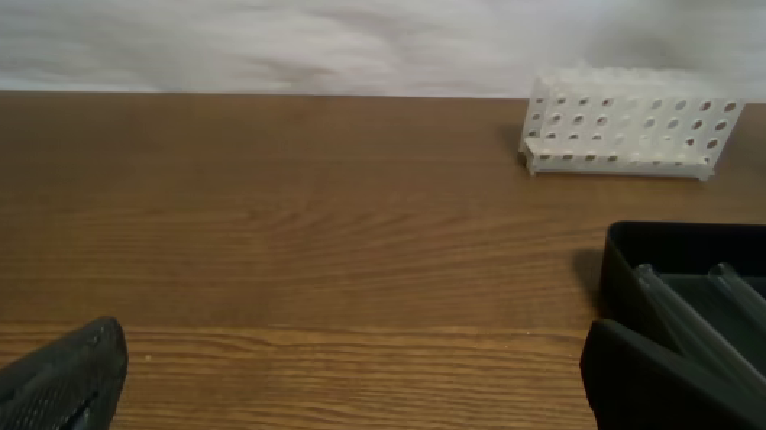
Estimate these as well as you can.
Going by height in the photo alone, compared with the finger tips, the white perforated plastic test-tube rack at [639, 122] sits higher.
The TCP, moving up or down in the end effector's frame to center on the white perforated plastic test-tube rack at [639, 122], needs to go 7.9 centimeters down.
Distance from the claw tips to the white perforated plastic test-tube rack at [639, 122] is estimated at 44.9 centimeters.
